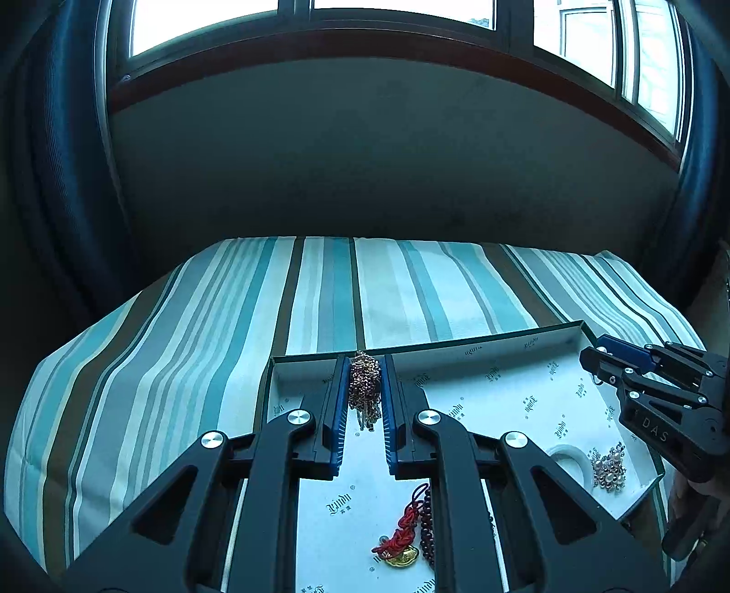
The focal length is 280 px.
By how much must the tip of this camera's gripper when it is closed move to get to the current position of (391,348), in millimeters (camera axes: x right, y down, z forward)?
(22, 8, 94)

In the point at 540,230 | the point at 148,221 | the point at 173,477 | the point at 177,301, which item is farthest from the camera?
the point at 540,230

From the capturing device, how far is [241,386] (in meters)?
0.231

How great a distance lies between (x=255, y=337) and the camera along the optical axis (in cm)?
29.4

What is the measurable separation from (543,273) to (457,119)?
387mm

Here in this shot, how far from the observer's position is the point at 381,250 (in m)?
0.419

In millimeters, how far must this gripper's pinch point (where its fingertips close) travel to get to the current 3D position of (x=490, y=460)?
79

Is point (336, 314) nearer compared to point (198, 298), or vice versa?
point (336, 314)

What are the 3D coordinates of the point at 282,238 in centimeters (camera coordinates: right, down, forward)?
(-14.1, -9.8, 46.1)

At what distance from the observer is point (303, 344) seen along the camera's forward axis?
28.8 centimetres

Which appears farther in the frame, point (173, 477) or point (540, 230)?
point (540, 230)

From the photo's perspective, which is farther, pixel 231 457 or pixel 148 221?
pixel 148 221

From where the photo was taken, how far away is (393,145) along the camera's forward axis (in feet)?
1.834

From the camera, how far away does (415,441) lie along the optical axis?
0.071m

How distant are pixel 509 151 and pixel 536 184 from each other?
5.28 inches

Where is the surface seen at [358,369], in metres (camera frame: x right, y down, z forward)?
(-0.003, 0.035, 0.129)

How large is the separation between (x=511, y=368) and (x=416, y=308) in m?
0.125

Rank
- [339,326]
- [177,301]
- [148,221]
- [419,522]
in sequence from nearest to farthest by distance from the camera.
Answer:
[419,522]
[339,326]
[177,301]
[148,221]

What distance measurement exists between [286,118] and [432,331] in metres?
0.524

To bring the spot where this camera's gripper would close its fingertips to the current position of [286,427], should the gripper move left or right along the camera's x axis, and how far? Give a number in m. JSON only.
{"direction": "left", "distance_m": 0.022}

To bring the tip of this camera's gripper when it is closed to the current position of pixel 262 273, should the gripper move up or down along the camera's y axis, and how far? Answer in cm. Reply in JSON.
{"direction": "up", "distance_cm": 6.7}

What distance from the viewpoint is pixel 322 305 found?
330 mm

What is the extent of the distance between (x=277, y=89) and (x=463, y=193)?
500 millimetres

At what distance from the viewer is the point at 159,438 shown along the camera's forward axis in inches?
6.88

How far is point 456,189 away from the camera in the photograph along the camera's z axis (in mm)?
633

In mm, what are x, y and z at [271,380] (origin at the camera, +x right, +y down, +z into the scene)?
(-73, 66, 204)

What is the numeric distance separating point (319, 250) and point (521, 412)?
354mm
